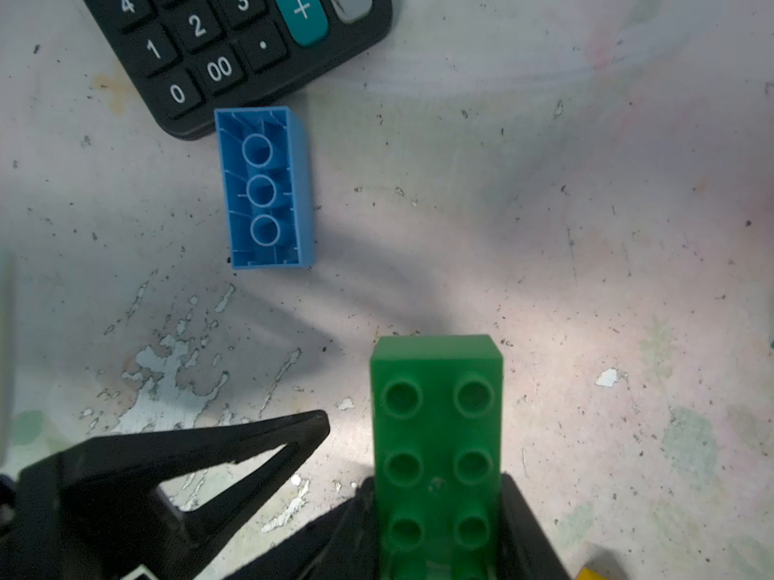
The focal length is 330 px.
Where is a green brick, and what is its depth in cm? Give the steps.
Location: (414, 460)
Edge pixels: (375, 459), (499, 459)
Apparent size = 499 - 375 = 124 px
Actual size ~ 2.9 cm
Distance = focal length * actual size / apparent size = 330 * 2.9 / 124 = 7.7 cm
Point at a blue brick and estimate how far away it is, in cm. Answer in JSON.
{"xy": [261, 134], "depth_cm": 14.5}
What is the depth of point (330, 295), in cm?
17.4
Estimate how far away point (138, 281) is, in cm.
17.0
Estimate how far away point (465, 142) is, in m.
0.17
